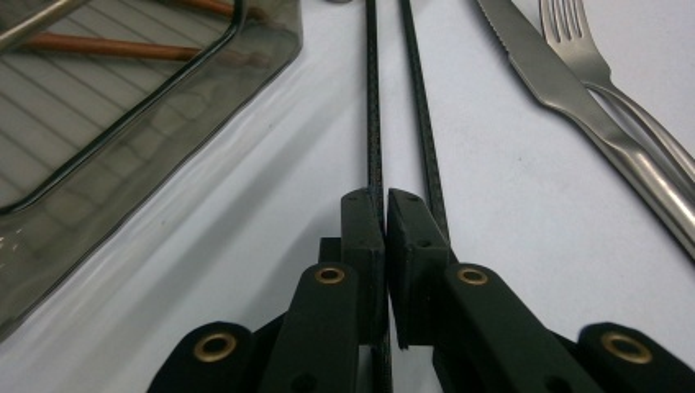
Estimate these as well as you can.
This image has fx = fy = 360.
Prompt: What distance separates the surface at 153,367 from the camera? Answer in a sentence.
Response: In this image, the depth of the surface at 153,367 is roughly 99 mm.

Prompt: Given the surface at 208,202 and the surface at 369,92, return the one closer to the camera. Answer in a sentence.
Response: Of the surface at 208,202 and the surface at 369,92, the shallower in depth is the surface at 208,202.

Prompt: Roughly how far is the surface at 233,303 from the black chopstick at 374,107 in the actual scene? Answer in a sentence.
Response: From the surface at 233,303 to the black chopstick at 374,107 it is 88 mm.

Prompt: the camera and the black chopstick at 374,107 less than 200 mm apart? Return a boolean.
Response: true

